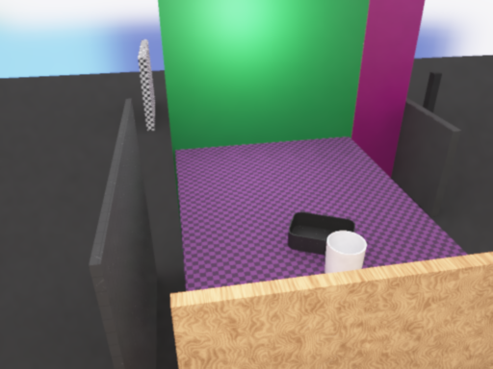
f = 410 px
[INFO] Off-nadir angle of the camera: 60°
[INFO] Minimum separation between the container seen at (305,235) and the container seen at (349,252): 10 mm
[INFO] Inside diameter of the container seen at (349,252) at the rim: 86 mm
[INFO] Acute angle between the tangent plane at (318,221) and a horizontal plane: 90°
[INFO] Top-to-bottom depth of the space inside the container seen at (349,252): 86 mm
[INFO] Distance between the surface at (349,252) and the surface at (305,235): 147 mm
